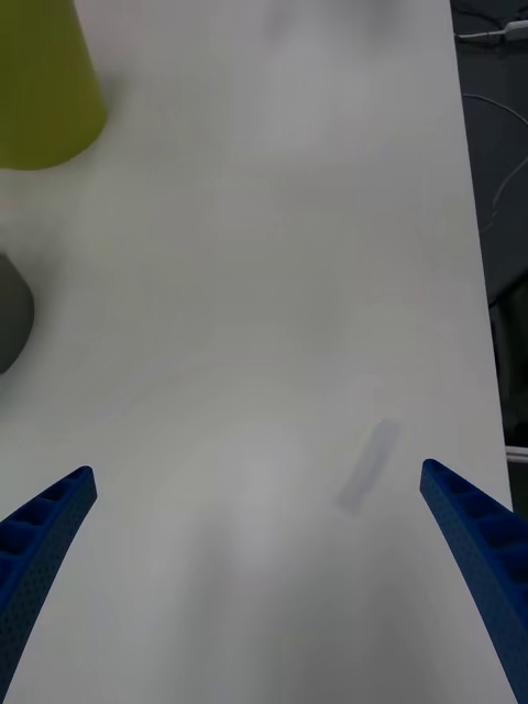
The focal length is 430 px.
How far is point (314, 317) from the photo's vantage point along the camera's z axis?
39.8 cm

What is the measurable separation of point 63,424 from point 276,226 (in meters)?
0.276

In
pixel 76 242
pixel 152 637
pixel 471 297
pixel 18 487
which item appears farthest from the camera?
pixel 76 242

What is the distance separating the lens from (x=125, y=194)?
0.471 meters

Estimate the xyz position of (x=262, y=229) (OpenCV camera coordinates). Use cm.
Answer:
(0.0, -12.7, 44.0)

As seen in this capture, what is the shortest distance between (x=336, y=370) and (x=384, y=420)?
59 mm

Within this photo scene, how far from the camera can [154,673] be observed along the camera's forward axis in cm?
29.9

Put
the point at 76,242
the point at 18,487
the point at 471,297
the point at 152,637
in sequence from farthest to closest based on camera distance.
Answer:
the point at 76,242 > the point at 471,297 > the point at 18,487 > the point at 152,637

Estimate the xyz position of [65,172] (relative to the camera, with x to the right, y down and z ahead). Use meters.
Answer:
(-0.225, -0.208, 0.490)

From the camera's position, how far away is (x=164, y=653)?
0.303 m

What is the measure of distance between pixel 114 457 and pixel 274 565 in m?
0.155

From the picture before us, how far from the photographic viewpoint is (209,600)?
31.4 cm

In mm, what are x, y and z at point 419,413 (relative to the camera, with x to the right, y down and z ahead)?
(130, 49, 358)

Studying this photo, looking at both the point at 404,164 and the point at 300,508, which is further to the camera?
the point at 404,164

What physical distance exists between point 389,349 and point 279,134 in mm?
285

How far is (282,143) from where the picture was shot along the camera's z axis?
1.593 feet

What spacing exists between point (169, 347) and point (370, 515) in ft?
0.727

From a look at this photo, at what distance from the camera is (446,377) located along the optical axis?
1.210 ft

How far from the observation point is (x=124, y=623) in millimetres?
312

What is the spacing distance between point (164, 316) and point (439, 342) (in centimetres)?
25.2

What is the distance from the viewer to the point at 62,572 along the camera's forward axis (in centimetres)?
32.7

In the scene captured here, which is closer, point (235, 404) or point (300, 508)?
point (300, 508)

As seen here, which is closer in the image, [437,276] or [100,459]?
[100,459]
